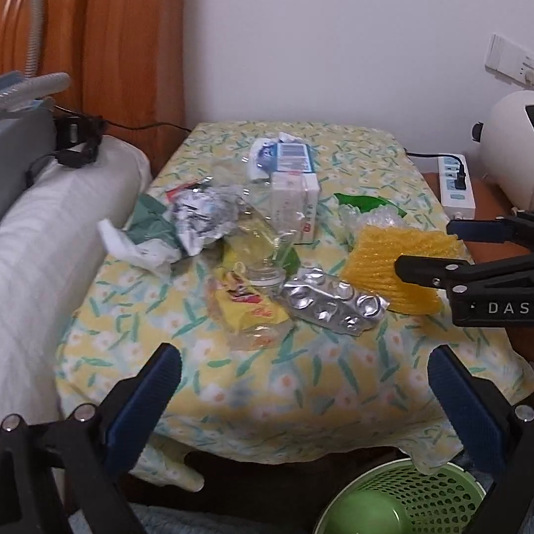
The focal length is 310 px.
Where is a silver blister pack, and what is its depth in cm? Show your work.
Position in the image: (333, 303)
Edges: (283, 282), (377, 324)
Size in pixels = √((377 - 283)² + (324 - 282)²) = 103 px
Actual size ≈ 7.4 cm
Depth = focal length · actual size / size in pixels = 310 · 7.4 / 103 = 22.3 cm
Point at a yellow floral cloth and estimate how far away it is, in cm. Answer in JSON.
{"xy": [289, 389], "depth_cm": 19.3}
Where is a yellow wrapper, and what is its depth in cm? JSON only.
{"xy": [249, 310], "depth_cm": 19.8}
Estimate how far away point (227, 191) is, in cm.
25.5
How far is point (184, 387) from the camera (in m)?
0.186
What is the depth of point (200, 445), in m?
0.248
